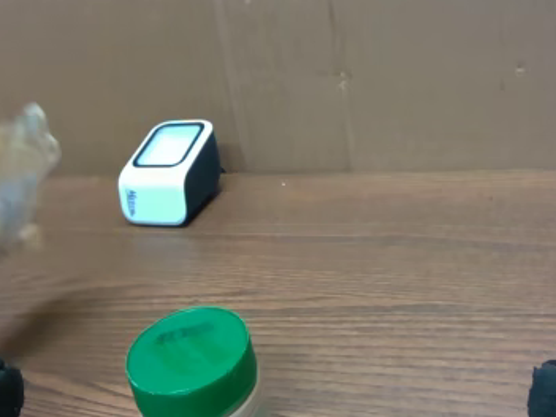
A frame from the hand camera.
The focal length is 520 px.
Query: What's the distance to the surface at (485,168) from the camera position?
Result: ~59.1cm
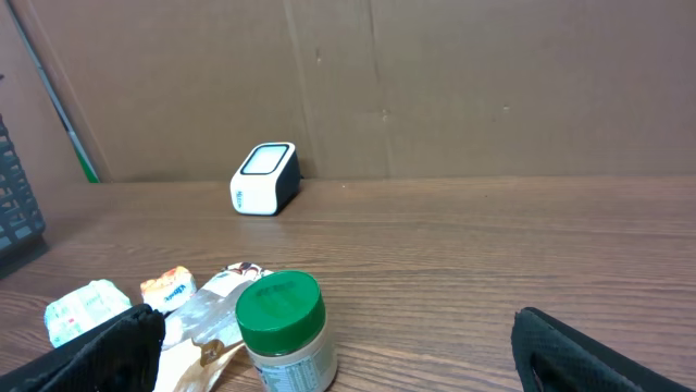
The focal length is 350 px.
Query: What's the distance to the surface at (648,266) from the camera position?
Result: ~34.9cm
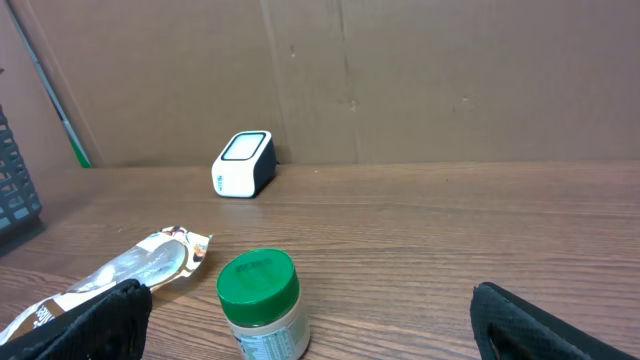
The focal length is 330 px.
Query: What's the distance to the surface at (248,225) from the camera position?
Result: ~50.1cm
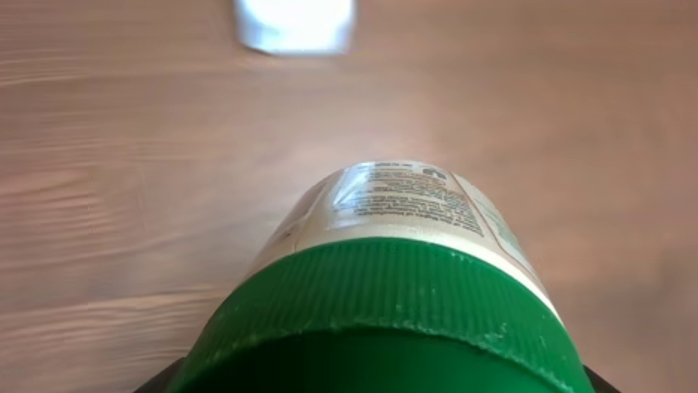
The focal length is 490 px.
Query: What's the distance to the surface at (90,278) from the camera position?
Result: ~44.1cm
